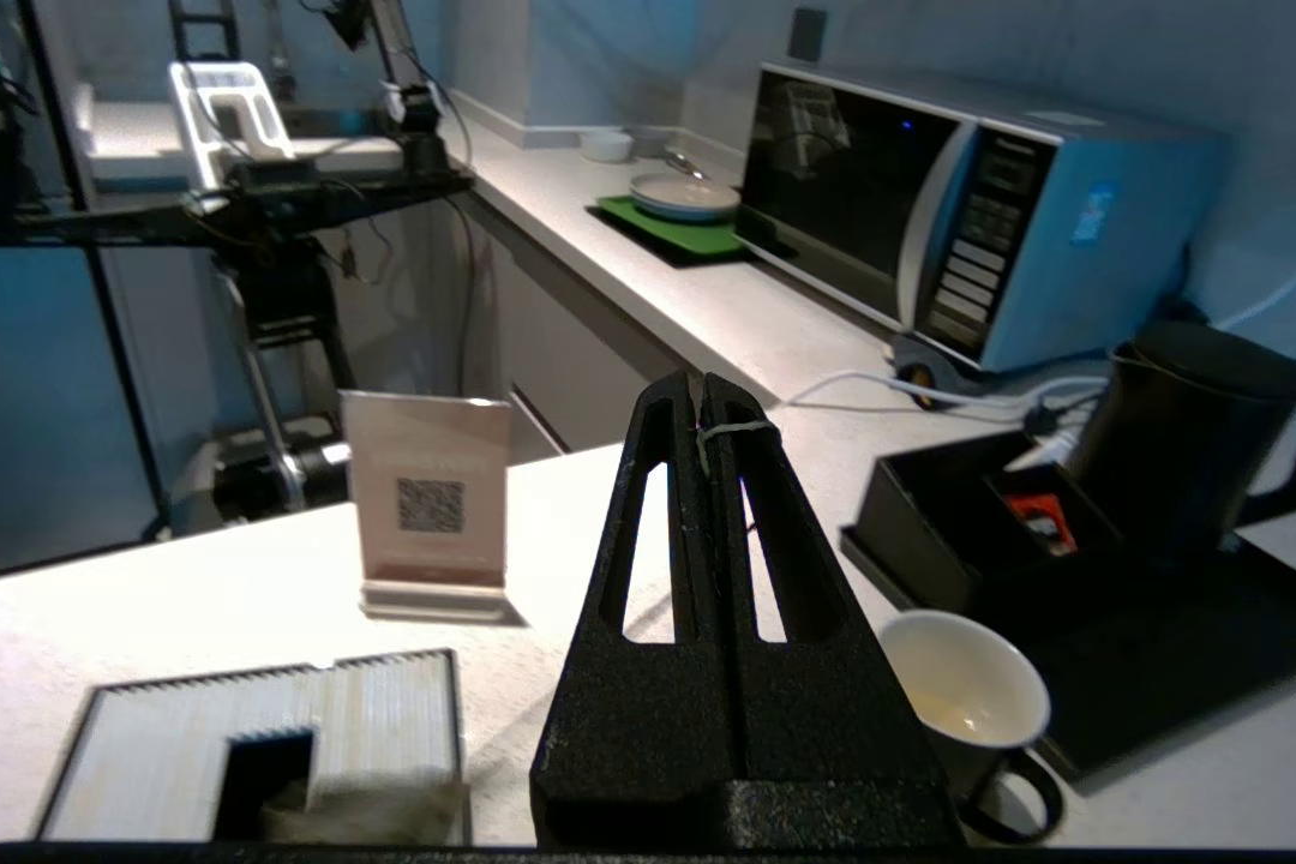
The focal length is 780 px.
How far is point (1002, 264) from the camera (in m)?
0.83
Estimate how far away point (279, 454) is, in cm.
130.3
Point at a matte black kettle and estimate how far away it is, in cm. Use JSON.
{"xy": [1206, 394], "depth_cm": 54.3}
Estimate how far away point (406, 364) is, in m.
1.93
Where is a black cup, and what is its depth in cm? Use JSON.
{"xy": [971, 682], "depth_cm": 43.3}
